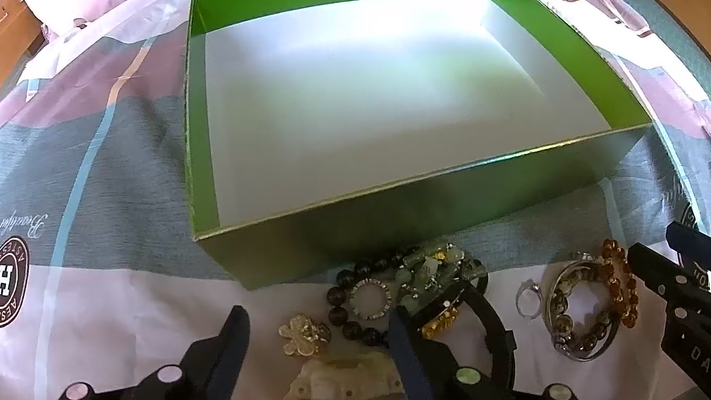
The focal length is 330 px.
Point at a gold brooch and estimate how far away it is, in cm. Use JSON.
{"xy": [310, 336], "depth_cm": 15.2}
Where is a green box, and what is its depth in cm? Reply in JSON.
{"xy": [381, 50], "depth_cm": 24.3}
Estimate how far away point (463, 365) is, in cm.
14.5
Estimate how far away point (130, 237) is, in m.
0.187
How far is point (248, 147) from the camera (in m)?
0.208
